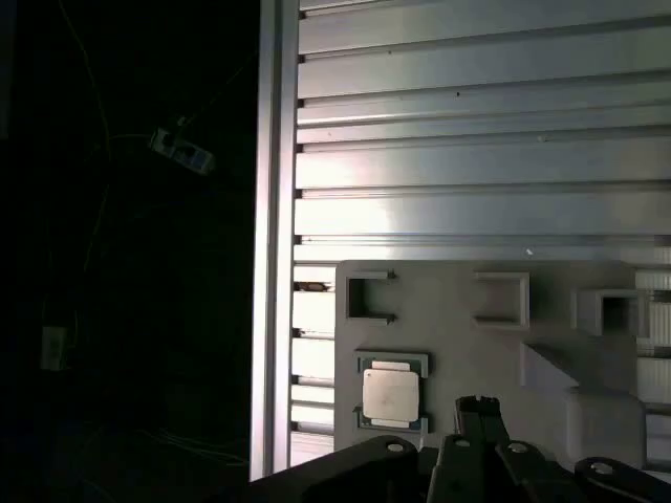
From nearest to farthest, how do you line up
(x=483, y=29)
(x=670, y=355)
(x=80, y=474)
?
(x=670, y=355) < (x=483, y=29) < (x=80, y=474)

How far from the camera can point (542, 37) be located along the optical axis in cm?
31.6

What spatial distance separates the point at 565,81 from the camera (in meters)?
0.311

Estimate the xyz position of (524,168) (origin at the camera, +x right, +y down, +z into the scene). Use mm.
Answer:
(146, -70, 315)

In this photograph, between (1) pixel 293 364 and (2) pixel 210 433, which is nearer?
(1) pixel 293 364

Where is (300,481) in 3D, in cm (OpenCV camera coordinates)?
(-0.8, 5.1, 9.5)

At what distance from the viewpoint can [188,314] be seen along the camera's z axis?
1274mm

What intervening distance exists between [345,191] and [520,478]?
0.926ft

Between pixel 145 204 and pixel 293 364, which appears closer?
pixel 293 364

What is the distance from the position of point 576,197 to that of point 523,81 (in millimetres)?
99

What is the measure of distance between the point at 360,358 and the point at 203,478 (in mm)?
1176

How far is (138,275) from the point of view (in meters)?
1.319

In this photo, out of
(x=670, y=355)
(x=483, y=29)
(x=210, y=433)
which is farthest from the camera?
(x=210, y=433)

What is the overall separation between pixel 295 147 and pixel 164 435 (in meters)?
1.234

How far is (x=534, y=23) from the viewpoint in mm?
318

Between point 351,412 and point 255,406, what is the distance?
0.089m

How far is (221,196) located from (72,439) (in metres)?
0.960

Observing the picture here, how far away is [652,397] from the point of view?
0.945 ft

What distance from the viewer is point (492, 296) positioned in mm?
311

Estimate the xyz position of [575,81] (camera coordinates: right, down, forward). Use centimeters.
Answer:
(18.2, -13.4, 30.9)

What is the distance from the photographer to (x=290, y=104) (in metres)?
0.361

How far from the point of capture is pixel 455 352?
1.038 ft

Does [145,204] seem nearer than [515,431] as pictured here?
No
